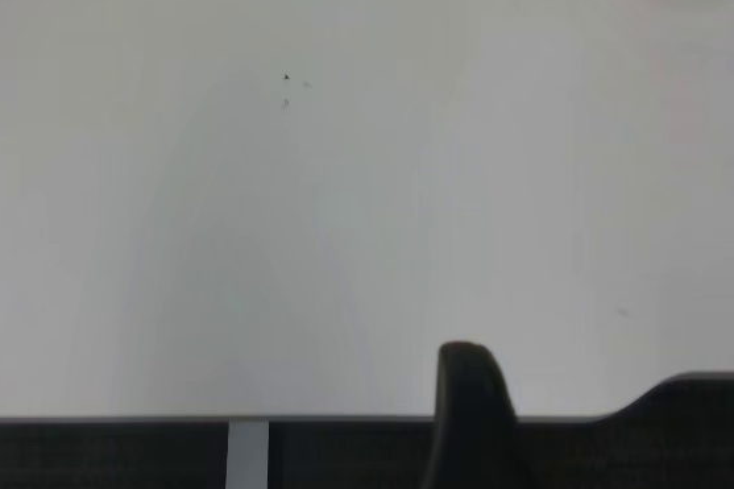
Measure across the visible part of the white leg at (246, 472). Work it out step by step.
Real span ≈ 6.2 cm
Edges: (226, 472), (266, 473)
Span in the image = √((266 - 226)² + (473 - 472)²) = 40 px
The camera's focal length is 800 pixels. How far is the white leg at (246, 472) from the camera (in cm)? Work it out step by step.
Depth = focal length × real span / span in the image = 800 × 6.2 / 40 = 124.0 cm
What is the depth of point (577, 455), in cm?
127.7
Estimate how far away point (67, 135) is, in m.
0.549
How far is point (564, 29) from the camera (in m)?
0.571
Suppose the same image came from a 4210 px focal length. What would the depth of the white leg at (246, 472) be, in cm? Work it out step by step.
Depth = focal length × real span / span in the image = 4210 × 6.2 / 40 = 652.5 cm
